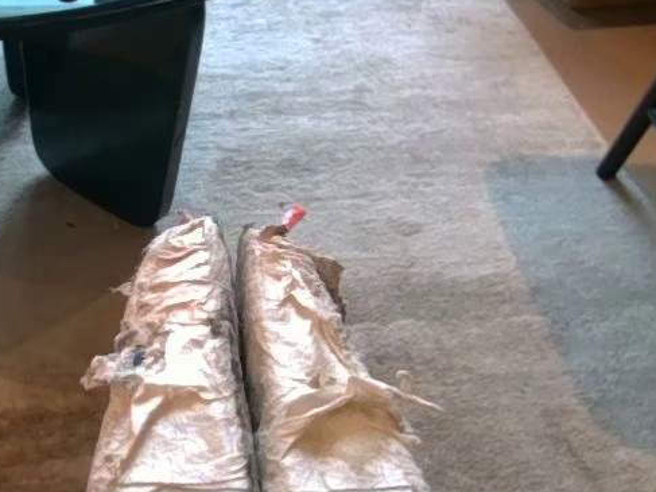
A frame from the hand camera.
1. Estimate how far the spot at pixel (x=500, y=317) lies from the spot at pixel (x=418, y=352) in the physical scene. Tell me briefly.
About 0.128 m, straight-line.
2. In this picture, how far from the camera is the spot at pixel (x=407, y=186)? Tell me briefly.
About 1.312 m from the camera.
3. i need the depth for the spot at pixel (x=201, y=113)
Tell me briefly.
1.391 m.
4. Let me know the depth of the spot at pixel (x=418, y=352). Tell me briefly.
Its depth is about 1.064 m.
